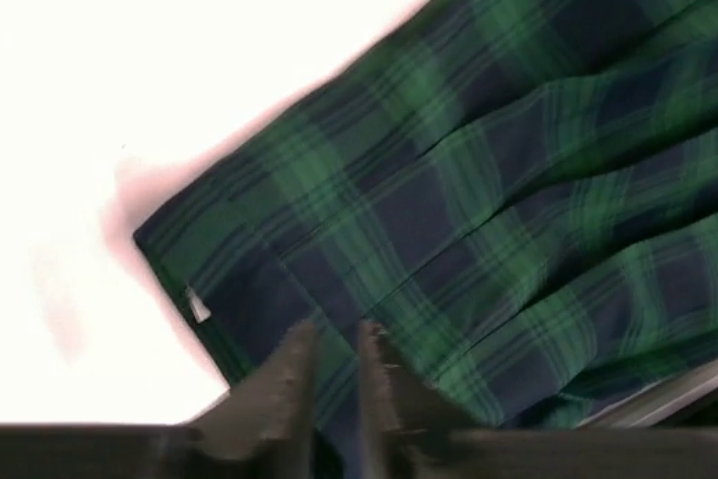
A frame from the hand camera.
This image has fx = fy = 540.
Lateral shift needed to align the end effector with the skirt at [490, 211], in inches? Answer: Looks like 3.7 inches to the right.
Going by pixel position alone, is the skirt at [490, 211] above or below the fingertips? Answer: In the camera image, the skirt at [490, 211] is above the fingertips.
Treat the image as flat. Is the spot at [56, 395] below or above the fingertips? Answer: The spot at [56, 395] appears below the fingertips in the image.
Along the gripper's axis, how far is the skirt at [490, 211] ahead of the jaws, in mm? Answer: That'd be 148 millimeters.
